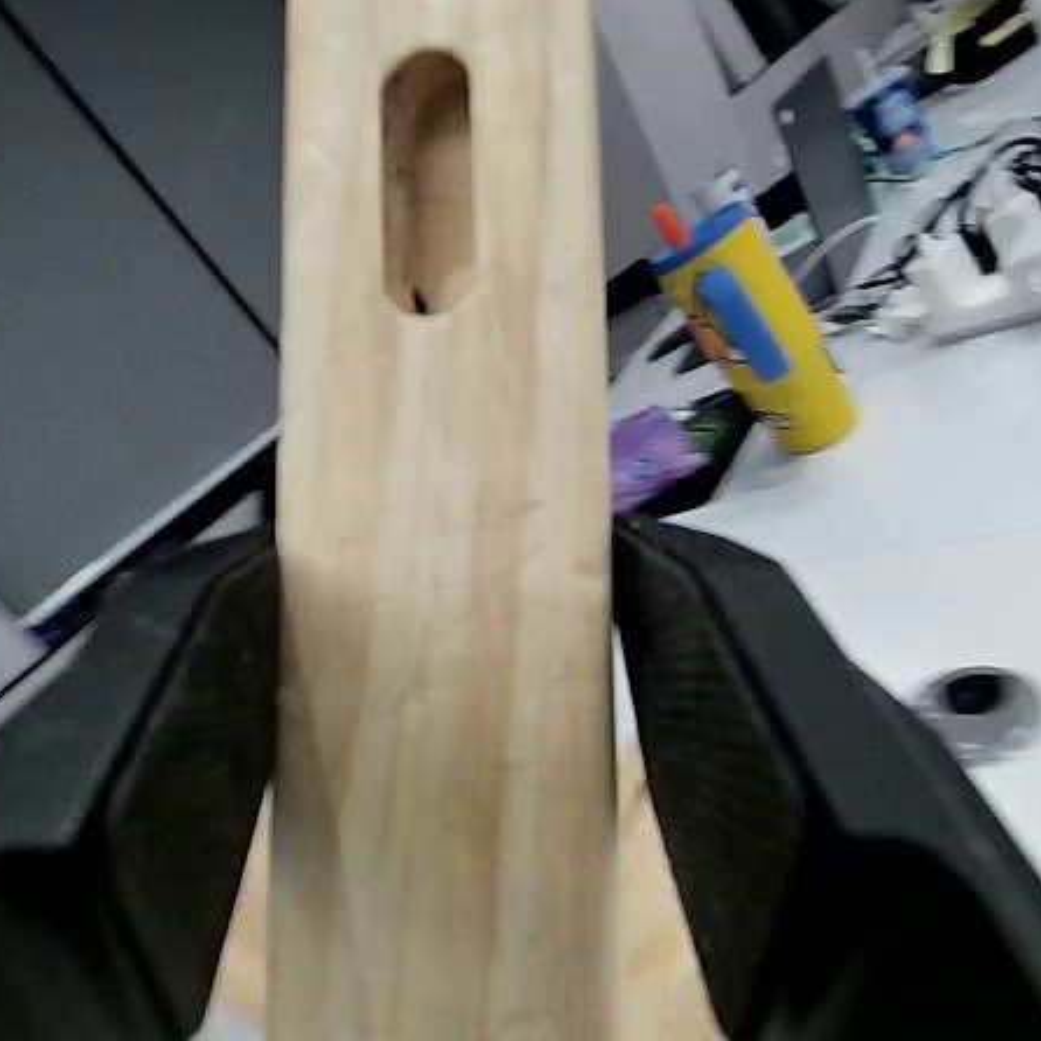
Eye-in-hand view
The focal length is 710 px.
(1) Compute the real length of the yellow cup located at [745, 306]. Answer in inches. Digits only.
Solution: 8.3
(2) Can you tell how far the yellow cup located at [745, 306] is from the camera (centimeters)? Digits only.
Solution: 52.5
